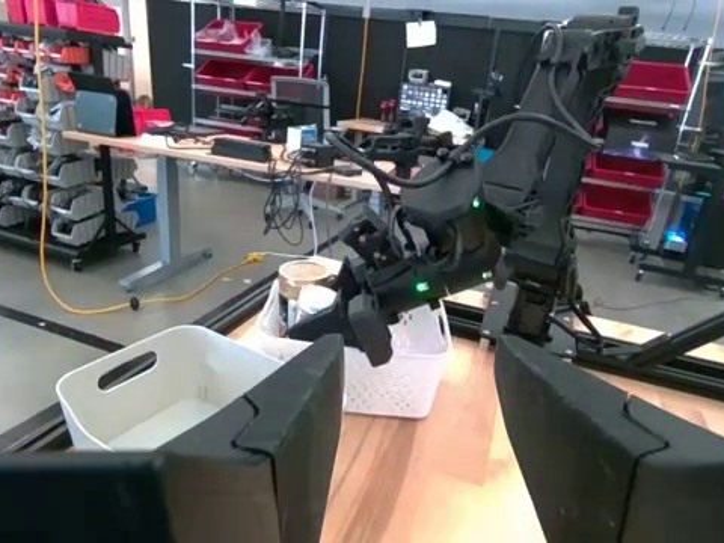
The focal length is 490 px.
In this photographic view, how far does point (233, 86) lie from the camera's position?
5.013 metres

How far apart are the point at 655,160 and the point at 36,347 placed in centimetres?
430.3

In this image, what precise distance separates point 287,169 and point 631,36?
1.756m

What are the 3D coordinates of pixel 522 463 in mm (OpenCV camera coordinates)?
(30, 36, 90)

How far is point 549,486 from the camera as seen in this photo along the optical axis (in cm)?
7.9

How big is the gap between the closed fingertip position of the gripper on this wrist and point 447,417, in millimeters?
427

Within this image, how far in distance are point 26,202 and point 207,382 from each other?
9.598 ft

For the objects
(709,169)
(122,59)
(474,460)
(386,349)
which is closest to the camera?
(386,349)

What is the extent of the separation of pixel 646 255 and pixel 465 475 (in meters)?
4.028

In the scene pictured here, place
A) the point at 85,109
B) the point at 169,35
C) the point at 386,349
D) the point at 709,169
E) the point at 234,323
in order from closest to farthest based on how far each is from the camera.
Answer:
the point at 386,349 < the point at 234,323 < the point at 85,109 < the point at 709,169 < the point at 169,35

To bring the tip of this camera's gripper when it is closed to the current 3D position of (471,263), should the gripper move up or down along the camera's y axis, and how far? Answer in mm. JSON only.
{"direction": "up", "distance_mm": 27}

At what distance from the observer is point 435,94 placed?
174.37 inches

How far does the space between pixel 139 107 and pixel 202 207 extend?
5.676ft

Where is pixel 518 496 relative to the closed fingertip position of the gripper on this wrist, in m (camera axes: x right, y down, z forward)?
(0.121, 0.175, 0.304)

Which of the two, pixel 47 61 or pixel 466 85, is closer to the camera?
pixel 47 61

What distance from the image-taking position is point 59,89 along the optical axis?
2.475 metres

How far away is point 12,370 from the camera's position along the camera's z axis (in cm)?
192.4

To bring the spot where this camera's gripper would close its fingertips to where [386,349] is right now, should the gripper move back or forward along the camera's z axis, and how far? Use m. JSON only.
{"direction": "forward", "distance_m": 0.295}

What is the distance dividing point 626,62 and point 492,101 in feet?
13.876

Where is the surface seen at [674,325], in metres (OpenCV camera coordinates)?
(1.910, 0.327, 2.891)

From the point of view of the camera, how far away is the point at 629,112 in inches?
155.23

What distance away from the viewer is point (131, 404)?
436mm

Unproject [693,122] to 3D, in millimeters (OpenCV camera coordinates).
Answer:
(2632, -1181, 3767)

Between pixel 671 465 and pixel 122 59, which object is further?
pixel 122 59

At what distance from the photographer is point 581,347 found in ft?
2.081

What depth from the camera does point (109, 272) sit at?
2846mm

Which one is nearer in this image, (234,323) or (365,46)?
(234,323)
